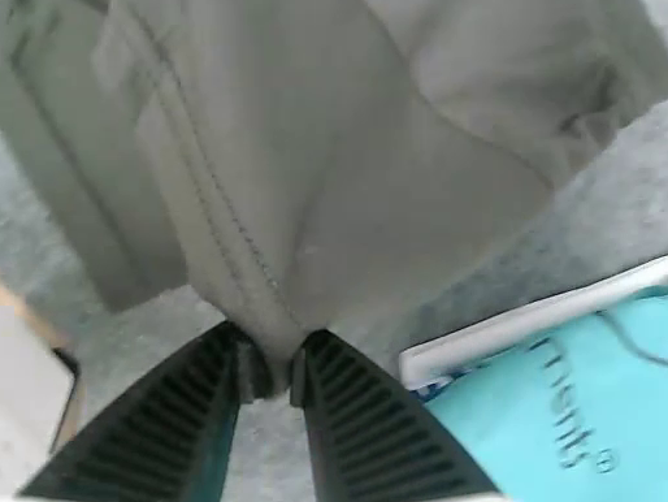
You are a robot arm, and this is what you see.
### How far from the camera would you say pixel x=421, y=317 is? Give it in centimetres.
27.2 centimetres

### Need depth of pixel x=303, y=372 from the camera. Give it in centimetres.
11.9 centimetres

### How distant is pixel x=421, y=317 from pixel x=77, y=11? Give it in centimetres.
18.7 centimetres

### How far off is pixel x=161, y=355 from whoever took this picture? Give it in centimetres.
25.1 centimetres

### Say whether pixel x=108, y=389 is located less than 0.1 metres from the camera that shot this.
no

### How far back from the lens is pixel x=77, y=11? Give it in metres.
0.198 metres

